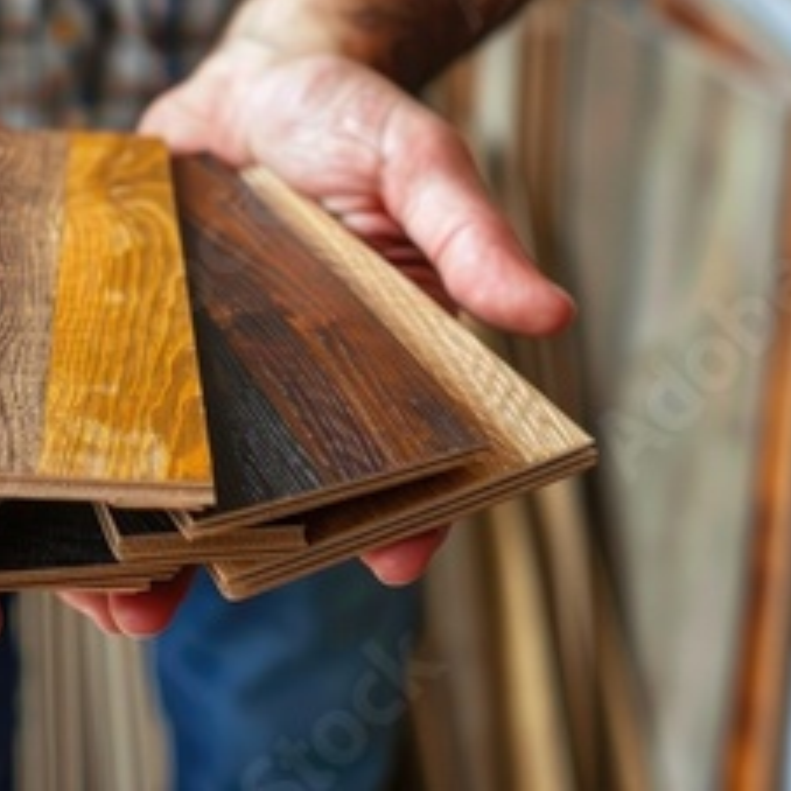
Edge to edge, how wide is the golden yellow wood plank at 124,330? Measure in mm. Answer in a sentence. In reality, the golden yellow wood plank at 124,330 is 36 mm wide.
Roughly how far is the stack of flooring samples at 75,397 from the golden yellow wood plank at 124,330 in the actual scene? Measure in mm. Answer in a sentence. The distance of the stack of flooring samples at 75,397 from the golden yellow wood plank at 124,330 is about 48 mm.
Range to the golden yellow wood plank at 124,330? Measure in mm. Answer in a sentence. Relative to the camera, the golden yellow wood plank at 124,330 sits at a depth of 759 mm.
